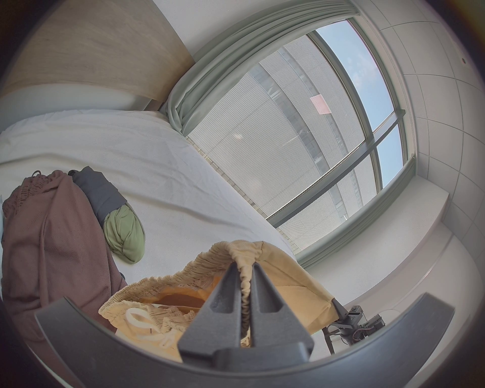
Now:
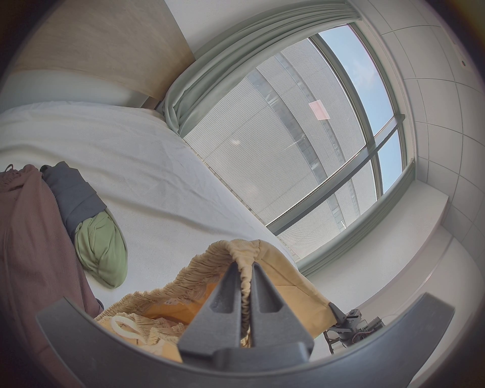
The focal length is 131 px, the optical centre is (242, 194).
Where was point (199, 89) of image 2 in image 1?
[200, 90]
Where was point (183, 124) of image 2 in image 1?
[186, 124]
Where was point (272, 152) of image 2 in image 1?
[273, 147]
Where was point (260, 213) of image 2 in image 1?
[262, 207]
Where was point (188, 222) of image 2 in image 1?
[192, 213]
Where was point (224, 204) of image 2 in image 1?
[226, 197]
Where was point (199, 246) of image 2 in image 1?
[202, 233]
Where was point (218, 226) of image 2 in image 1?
[219, 216]
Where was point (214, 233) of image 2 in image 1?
[215, 223]
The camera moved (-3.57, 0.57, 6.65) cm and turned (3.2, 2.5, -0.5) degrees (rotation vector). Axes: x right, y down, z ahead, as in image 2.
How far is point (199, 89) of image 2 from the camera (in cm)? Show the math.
Same point in image 1: (200, 90)
Lens distortion: too large to triangulate
Depth ≈ 72.0 cm
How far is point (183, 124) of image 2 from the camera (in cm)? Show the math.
Same point in image 1: (186, 124)
Lens distortion: too large to triangulate
Depth ≈ 86.1 cm
